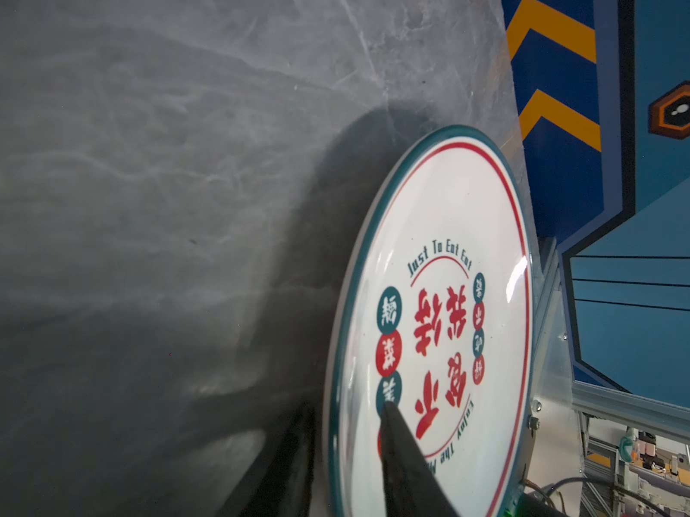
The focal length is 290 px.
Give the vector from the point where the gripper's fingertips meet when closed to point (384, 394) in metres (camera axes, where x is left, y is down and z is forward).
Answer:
(-0.016, 0.003, 0.024)

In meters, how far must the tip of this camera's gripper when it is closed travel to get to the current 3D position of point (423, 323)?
0.062

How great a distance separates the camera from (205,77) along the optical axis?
0.075 meters

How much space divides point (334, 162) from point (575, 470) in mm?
735

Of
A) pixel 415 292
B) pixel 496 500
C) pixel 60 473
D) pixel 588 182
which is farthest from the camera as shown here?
pixel 588 182

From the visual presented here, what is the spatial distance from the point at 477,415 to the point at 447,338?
0.067m

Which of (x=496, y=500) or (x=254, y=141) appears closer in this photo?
(x=254, y=141)

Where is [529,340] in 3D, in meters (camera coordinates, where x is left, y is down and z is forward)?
(-0.141, 0.058, 0.220)

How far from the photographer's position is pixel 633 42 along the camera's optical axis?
250 mm

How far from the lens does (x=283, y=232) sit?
9.2 cm

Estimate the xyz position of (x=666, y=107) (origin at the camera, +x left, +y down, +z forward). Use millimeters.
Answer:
(-295, -130, 261)

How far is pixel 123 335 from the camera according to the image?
0.211ft

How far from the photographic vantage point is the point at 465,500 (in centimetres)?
16.4

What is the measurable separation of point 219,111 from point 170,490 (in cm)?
9.0

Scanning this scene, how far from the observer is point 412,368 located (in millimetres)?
134

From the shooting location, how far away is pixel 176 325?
7.2 cm

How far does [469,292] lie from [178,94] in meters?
0.166

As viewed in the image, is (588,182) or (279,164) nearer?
(279,164)

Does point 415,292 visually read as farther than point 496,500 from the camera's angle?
No

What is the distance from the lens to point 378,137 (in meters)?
0.124

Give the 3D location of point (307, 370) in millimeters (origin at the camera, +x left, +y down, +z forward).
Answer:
(13, 36, 99)

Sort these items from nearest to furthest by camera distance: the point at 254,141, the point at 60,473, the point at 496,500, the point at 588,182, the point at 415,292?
the point at 60,473
the point at 254,141
the point at 415,292
the point at 496,500
the point at 588,182

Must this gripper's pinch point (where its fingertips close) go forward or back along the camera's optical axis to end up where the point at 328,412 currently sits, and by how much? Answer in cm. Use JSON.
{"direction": "back", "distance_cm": 1.9}

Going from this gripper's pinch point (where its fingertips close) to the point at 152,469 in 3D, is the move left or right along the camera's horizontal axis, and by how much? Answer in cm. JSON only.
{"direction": "left", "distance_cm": 4.5}

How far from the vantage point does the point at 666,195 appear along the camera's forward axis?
0.295 m

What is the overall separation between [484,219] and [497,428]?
0.437ft

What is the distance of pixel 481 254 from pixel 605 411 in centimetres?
49.8
